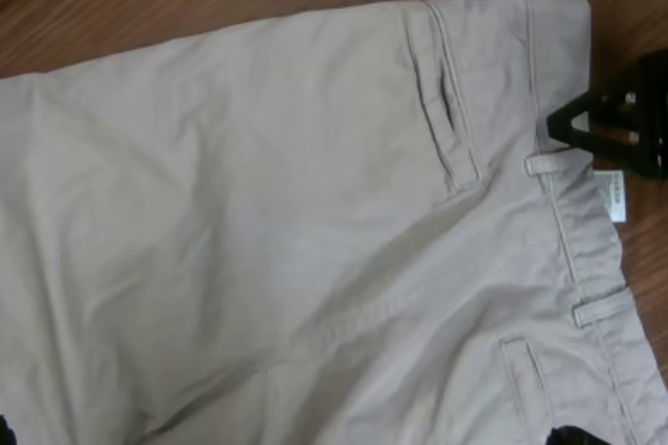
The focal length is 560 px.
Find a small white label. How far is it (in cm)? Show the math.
Position in the image: (608, 178)
Opposite edges: (608, 170), (614, 221)
Span in the image = √((614 - 608)² + (221 - 170)²) = 51 px
True span ≈ 3.6 cm
Depth = focal length · true span / span in the image = 560 · 3.6 / 51 = 39.5 cm
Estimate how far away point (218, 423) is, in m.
0.37
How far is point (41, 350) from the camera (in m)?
0.37
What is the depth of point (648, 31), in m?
0.40
